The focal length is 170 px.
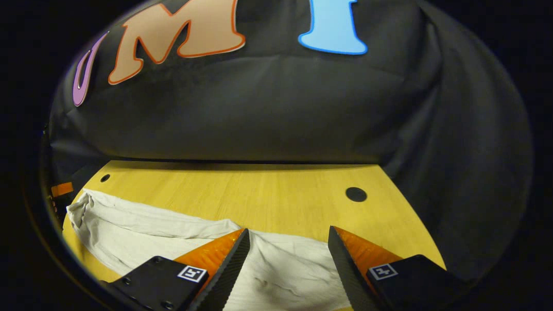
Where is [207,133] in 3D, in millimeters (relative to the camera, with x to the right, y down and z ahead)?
(-170, -64, 384)

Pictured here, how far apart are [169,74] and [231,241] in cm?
40.6

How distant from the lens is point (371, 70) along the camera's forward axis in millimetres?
309

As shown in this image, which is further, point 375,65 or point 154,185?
point 154,185

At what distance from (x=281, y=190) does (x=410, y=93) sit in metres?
0.485

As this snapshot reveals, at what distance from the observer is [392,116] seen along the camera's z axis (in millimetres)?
370

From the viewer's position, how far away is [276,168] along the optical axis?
0.466m

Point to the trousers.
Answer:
[128,231]

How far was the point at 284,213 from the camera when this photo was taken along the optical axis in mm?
310

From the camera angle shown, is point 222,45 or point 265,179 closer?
point 222,45

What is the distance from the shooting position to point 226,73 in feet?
1.023

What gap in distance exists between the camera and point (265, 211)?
12.53 inches

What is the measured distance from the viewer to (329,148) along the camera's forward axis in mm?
418

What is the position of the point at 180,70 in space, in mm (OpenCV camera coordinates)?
(-225, -223, 287)

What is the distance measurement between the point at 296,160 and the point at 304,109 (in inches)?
6.35

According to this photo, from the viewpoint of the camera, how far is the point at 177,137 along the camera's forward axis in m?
0.384

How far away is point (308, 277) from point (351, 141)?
37.1 centimetres
